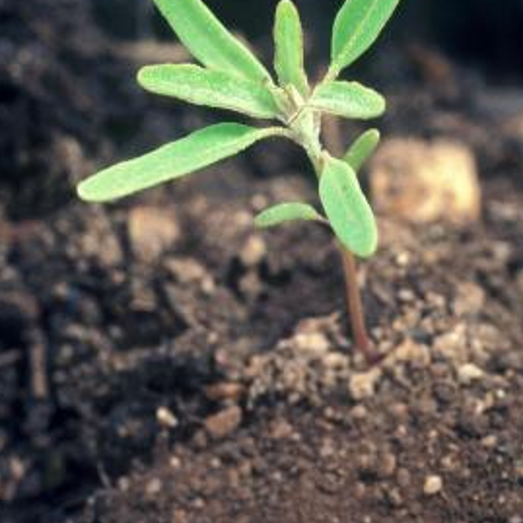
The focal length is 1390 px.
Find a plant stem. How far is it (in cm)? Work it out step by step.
Pixel: (356, 306)
Endpoints: (339, 244), (368, 362)
Span in the image = √((368 - 339)² + (362 - 244)²) = 122 px
True span ≈ 1.5 cm
Distance from the camera = focal length · true span / span in the image = 1390 · 1.5 / 122 = 17.1 cm
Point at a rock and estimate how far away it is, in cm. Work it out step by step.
Pixel: (426, 181)
Endpoints: (372, 170), (479, 193)
Span in the image = √((479 - 372)² + (193 - 170)²) = 109 px
True span ≈ 1.6 cm
Distance from the camera = focal length · true span / span in the image = 1390 · 1.6 / 109 = 20.4 cm
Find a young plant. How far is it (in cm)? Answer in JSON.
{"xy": [288, 84], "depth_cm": 15.4}
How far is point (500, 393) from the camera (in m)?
0.17
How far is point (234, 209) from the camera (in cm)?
20.0
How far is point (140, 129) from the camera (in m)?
0.21
